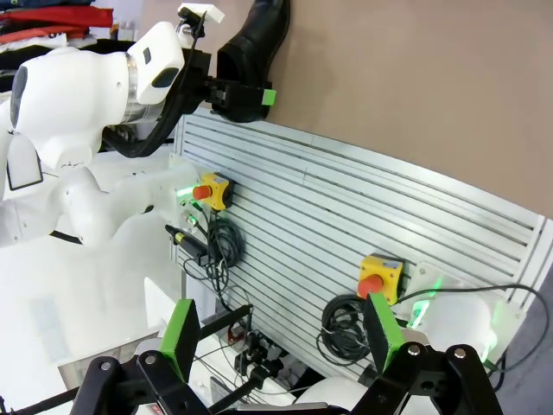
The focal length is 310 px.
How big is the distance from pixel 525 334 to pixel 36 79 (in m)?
1.640

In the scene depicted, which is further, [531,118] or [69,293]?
[69,293]

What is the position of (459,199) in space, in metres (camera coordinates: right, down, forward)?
(0.317, -0.026, 0.479)

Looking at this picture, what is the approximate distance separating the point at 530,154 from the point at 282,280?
63.6cm

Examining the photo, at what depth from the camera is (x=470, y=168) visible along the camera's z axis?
344mm

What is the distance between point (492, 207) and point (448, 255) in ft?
0.398

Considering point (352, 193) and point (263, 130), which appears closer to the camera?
point (352, 193)

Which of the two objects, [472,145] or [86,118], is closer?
[86,118]

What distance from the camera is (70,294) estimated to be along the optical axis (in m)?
1.717

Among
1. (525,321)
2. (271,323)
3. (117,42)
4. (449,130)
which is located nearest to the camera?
(449,130)

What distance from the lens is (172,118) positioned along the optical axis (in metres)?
0.341

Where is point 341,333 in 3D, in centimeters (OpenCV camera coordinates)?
(14.9, 26.7, 66.3)

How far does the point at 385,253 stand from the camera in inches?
23.34

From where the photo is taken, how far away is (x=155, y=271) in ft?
7.069

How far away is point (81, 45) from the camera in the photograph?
1384 mm

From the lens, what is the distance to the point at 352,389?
288 millimetres

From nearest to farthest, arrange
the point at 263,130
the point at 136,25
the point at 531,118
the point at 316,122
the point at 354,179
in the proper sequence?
the point at 531,118, the point at 316,122, the point at 354,179, the point at 263,130, the point at 136,25

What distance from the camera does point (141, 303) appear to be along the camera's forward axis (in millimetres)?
2149

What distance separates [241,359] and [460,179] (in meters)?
0.728

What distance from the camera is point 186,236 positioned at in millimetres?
1013

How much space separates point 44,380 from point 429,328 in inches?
104.31

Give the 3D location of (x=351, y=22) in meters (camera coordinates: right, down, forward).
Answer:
(0.113, -0.287, 0.399)

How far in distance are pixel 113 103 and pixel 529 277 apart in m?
0.661
